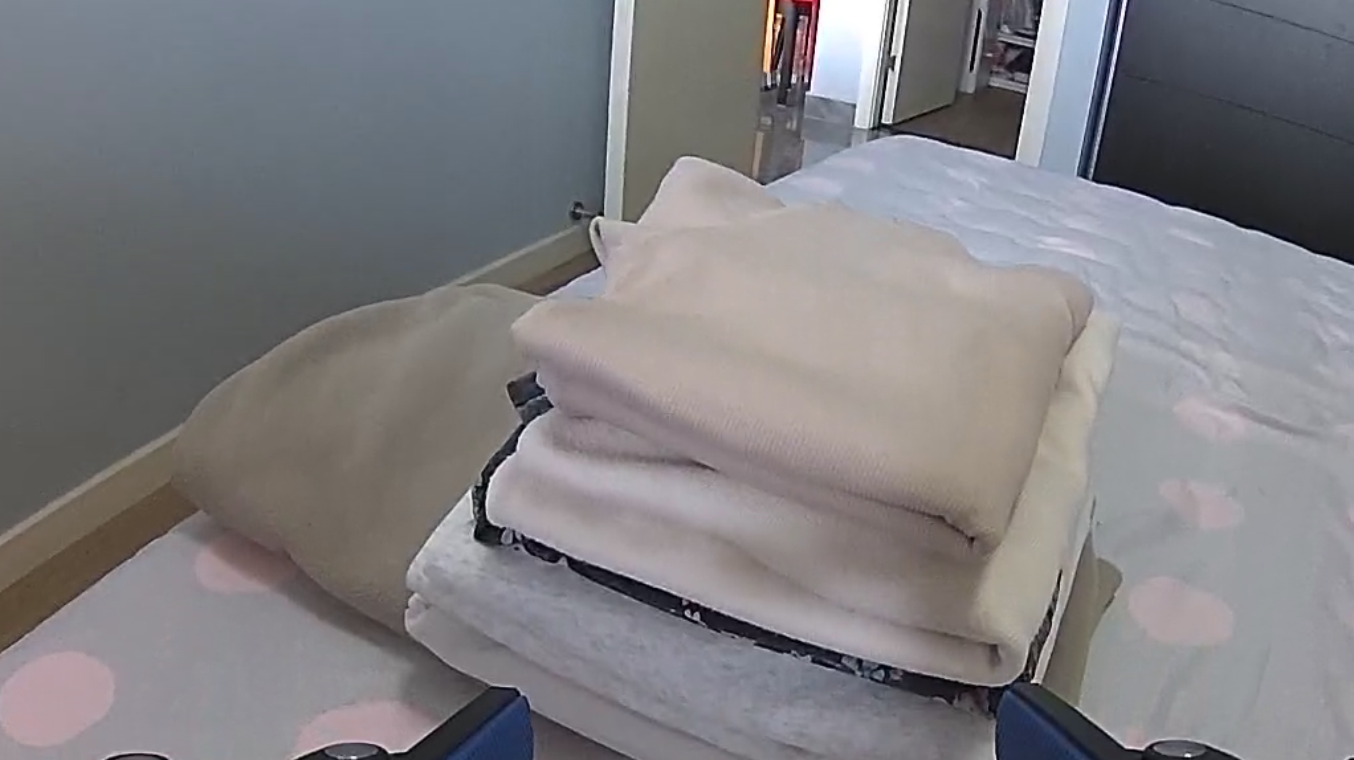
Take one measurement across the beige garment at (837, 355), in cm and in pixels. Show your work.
True span: about 17.7 cm
Opposite edges: (606, 279), (1043, 423)
Span in pixels = sqrt((1043 - 606)^2 + (423 - 279)^2) = 460 px
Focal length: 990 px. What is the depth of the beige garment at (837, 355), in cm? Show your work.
Distance from the camera = focal length * true span / span in pixels = 990 * 17.7 / 460 = 38.1 cm
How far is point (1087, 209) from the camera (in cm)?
130.3
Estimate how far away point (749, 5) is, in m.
2.311
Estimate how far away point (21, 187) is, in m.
0.966
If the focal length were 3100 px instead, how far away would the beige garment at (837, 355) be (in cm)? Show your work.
Distance from the camera = focal length * true span / span in pixels = 3100 * 17.7 / 460 = 119.3 cm
